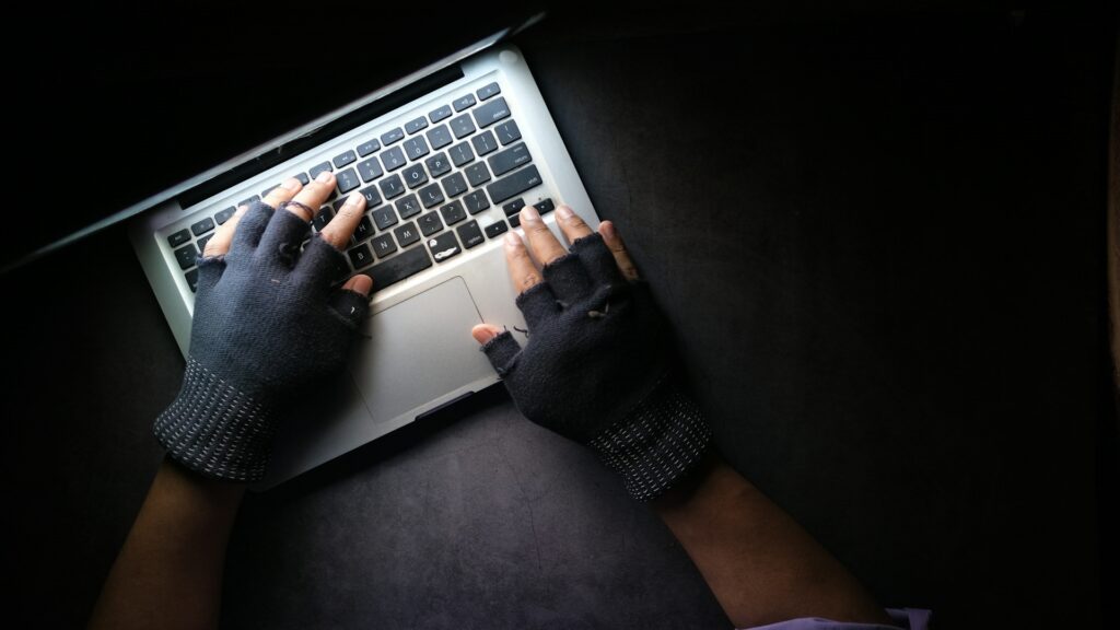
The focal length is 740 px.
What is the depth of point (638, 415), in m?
0.536
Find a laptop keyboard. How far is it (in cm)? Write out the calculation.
Location: (416, 190)
Opposite edges: (181, 268), (529, 153)
Apparent size = sqrt((529 - 181)**2 + (268 - 153)**2) = 367 px
Actual size ~ 26.5 cm
Distance from the camera = focal length * actual size / apparent size = 740 * 26.5 / 367 = 53.4 cm
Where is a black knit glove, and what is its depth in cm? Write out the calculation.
Location: (258, 343)
Opposite edges: (201, 474), (307, 224)
Apparent size = sqrt((307 - 201)**2 + (474 - 224)**2) = 272 px
Actual size ~ 19.1 cm
Distance from the camera = focal length * actual size / apparent size = 740 * 19.1 / 272 = 52.0 cm
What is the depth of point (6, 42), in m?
0.398
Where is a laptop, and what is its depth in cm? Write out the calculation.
Location: (404, 238)
Opposite edges: (259, 488), (534, 84)
Apparent size = sqrt((534 - 259)**2 + (488 - 84)**2) = 489 px
Actual size ~ 35.5 cm
Distance from the camera = focal length * actual size / apparent size = 740 * 35.5 / 489 = 53.7 cm
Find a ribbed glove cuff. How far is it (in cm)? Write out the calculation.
Location: (217, 429)
Opposite edges: (178, 396), (264, 469)
Apparent size = sqrt((264 - 178)**2 + (469 - 396)**2) = 113 px
Actual size ~ 8.0 cm
Distance from the camera = focal length * actual size / apparent size = 740 * 8.0 / 113 = 52.4 cm
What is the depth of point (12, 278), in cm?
55.4
